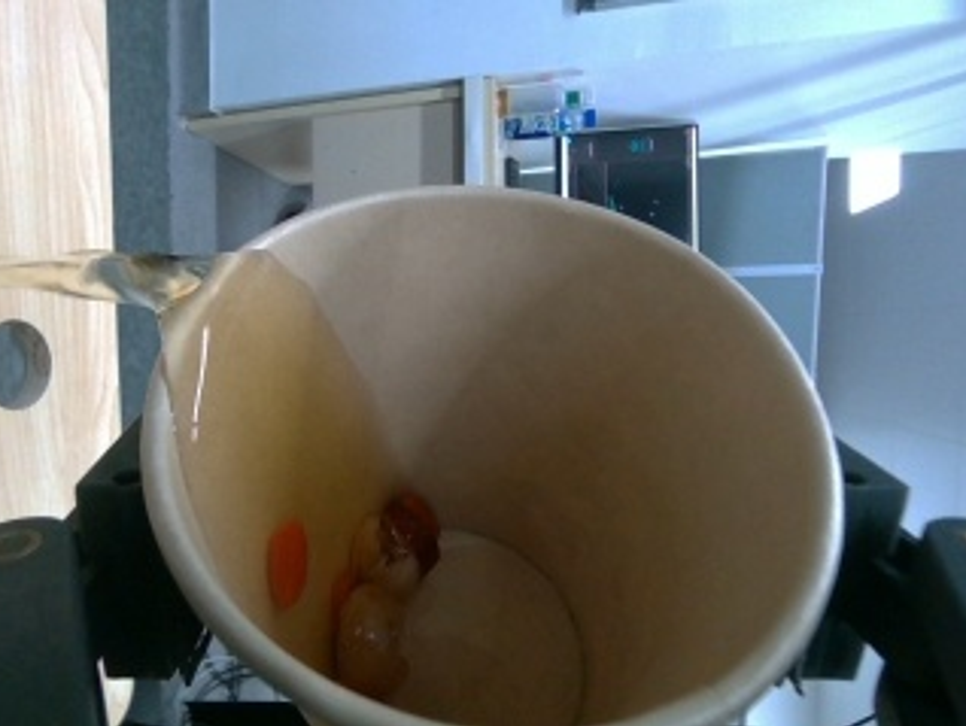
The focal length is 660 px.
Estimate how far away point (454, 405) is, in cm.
12.9
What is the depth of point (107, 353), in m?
0.433
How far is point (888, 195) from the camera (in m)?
2.420
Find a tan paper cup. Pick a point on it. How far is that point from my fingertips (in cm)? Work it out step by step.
Where the fingertips would meet: pixel (451, 403), depth ≈ 11.2 cm
Tan paper cup: pixel (590, 408), depth ≈ 11.2 cm
Ahead = object depth − fingertip depth = 11.2 − 11.2 = 0.0 cm
Right of the fingertips ≈ 2.4 cm
Down from the fingertips ≈ 0.1 cm
Total distance = √(ahead² + right² + down²) = √(0.0² + 2.4² + 0.1²) = 2.4 cm
